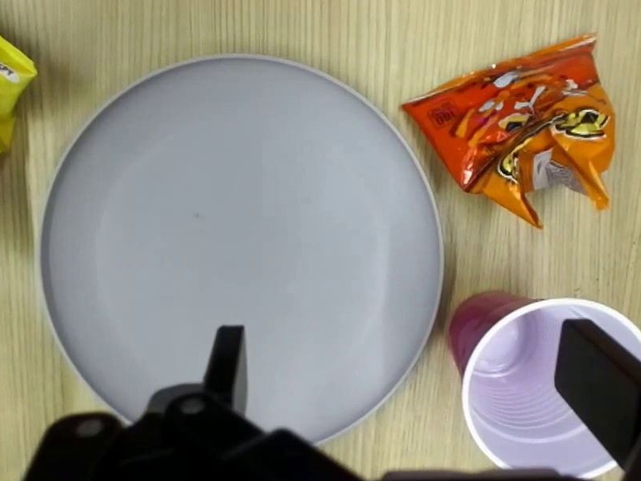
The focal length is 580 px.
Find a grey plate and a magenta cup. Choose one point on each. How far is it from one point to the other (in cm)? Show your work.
Grey plate: at (240, 213), depth ≈ 38.6 cm
Magenta cup: at (530, 432), depth ≈ 32.4 cm
Offset in the image plane ≈ 21.1 cm
Depth offset = 38.6 − 32.4 = 6.2 cm
Distance = √(offset in the image plane² + depth offset²) = √(21.1² + 6.2²) = 22.0 cm
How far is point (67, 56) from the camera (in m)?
0.379
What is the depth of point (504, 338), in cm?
39.2
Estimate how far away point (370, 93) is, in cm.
37.5
